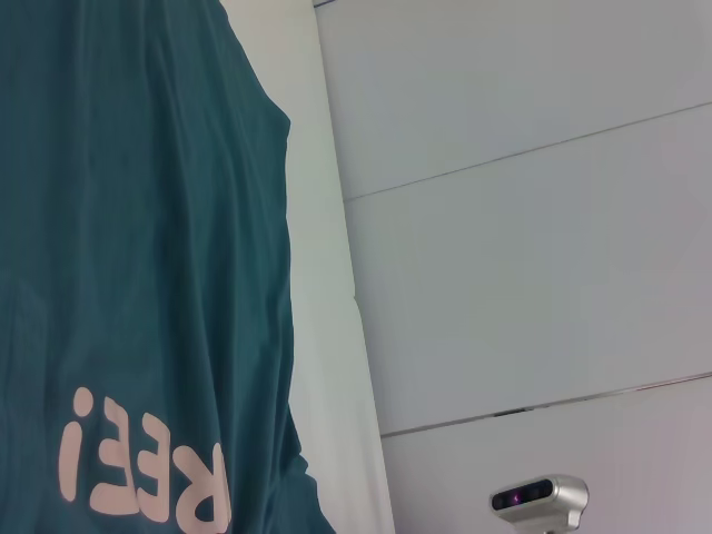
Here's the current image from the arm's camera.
(1) What's the depth to point x=254, y=322?
Solution: Maybe 558mm.
(2) What's the depth to point x=245, y=424?
Solution: Maybe 488mm.
(3) What's the depth to point x=423, y=373?
Solution: Maybe 962mm.
(4) What's the depth to point x=373, y=104?
Solution: Maybe 1128mm.
(5) What's the depth to point x=42, y=402?
Solution: Maybe 284mm.
